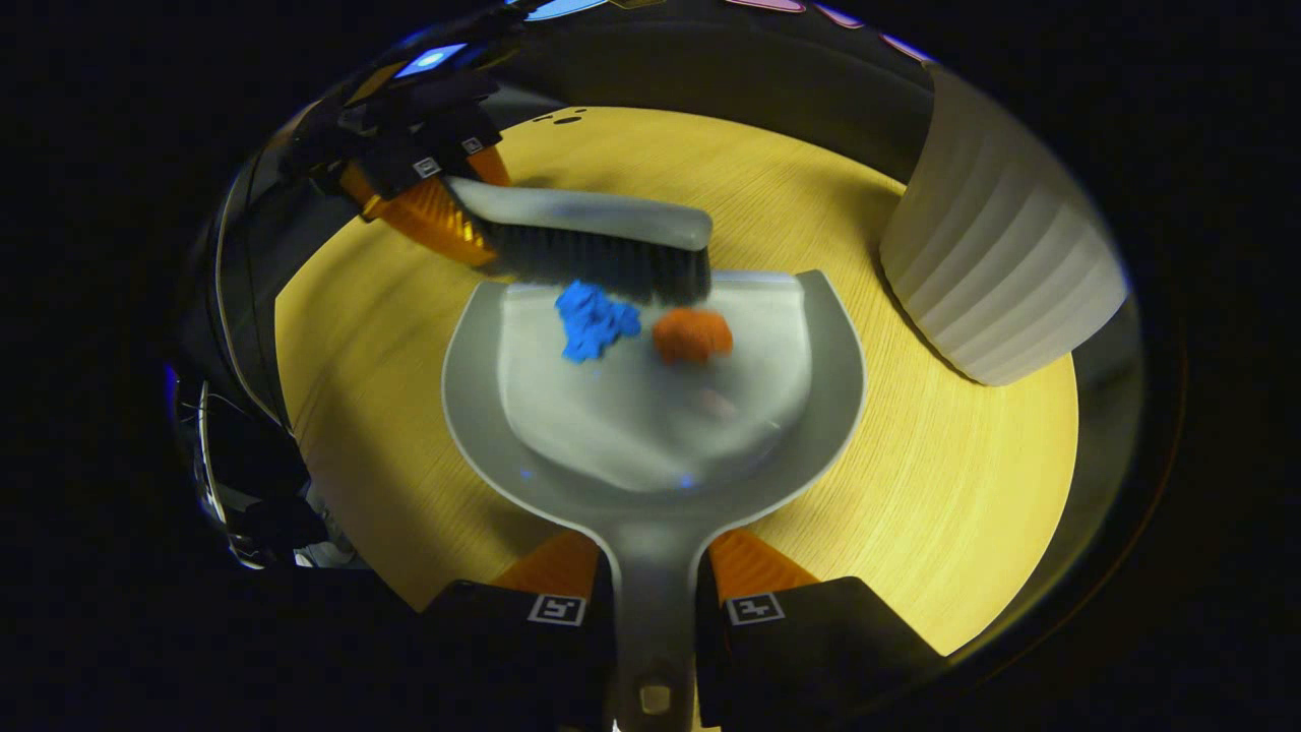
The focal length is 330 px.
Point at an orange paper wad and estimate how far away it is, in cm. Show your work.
Position in the image: (692, 337)
Endpoints: (652, 336), (732, 336)
Apparent size = 732 - 652 = 80 px
Real size ~ 4.1 cm
Distance from the camera = focal length * real size / apparent size = 330 * 4.1 / 80 = 16.9 cm
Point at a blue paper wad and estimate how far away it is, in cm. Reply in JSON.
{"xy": [594, 319], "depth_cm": 16.9}
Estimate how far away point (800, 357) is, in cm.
15.5
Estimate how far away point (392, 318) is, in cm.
19.8
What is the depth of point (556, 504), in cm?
12.0
